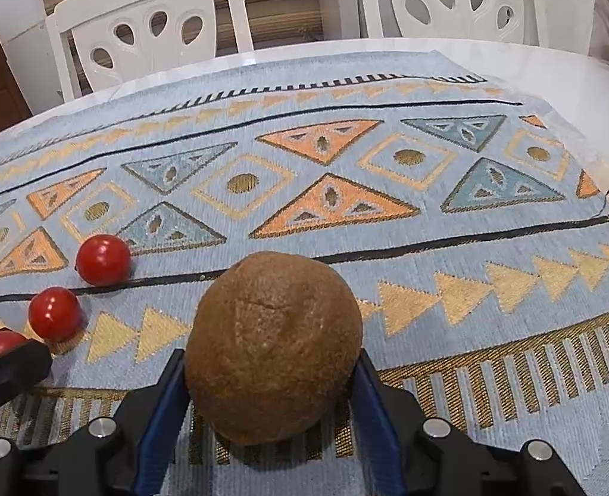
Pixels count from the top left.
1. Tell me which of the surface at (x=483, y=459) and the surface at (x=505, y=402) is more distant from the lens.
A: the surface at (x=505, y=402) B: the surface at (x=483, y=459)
A
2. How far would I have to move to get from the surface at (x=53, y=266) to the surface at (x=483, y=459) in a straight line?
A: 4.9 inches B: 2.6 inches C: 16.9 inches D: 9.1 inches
D
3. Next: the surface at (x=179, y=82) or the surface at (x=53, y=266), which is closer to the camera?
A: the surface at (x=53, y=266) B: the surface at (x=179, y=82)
A
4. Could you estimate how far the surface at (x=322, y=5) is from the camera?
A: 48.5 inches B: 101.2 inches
A
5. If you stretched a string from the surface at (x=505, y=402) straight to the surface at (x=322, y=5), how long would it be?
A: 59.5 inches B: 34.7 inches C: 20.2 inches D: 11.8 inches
A
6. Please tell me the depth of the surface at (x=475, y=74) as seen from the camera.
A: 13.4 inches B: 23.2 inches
A
